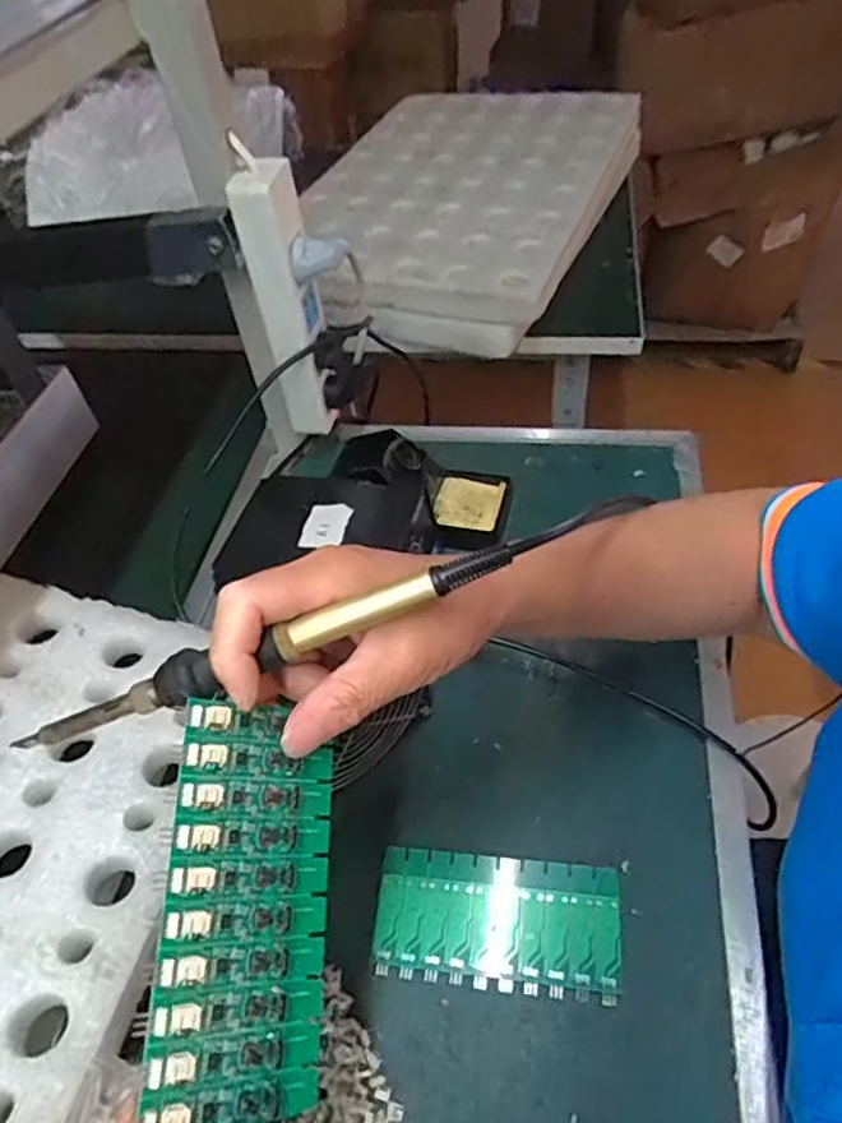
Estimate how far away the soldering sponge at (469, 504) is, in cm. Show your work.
Edge pixels: (433, 504), (503, 504)
Physical size ≈ 6.1 cm
Size in the image = 503 - 433 = 70 px
Focal length ≈ 710 px
Depth = focal length · physical size / size in the image = 710 · 6.1 / 70 = 61.9 cm
